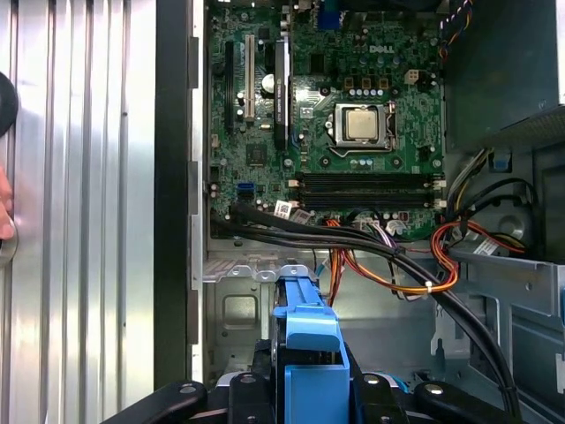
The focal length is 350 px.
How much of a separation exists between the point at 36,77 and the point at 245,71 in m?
0.231

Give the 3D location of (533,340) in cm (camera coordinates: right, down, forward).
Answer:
(17.6, 8.7, 24.2)

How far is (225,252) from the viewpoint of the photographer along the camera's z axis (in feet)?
1.200

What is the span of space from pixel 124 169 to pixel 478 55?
1.205 feet

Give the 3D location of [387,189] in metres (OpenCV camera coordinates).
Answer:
(0.110, -0.028, 0.364)

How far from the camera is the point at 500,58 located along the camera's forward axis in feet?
0.939

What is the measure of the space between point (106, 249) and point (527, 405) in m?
0.396

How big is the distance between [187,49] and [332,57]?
0.207 meters

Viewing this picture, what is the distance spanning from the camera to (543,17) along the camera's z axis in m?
0.242

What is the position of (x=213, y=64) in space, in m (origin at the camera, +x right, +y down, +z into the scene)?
(-0.072, -0.159, 0.362)

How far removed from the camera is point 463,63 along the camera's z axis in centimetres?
34.3

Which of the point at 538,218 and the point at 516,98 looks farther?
the point at 538,218

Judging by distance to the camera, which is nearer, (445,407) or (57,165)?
(445,407)

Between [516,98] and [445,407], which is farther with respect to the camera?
[516,98]

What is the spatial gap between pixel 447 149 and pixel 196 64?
0.935 feet

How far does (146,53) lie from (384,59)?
25.9 cm

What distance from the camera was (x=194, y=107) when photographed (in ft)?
0.688

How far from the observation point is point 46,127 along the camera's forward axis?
1.221 ft

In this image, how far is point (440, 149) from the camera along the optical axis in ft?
1.215

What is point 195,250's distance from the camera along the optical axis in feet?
0.679

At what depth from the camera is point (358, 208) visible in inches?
13.96

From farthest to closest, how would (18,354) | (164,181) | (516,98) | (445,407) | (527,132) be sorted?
1. (18,354)
2. (527,132)
3. (516,98)
4. (164,181)
5. (445,407)

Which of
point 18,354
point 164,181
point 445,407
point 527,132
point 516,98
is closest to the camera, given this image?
point 445,407
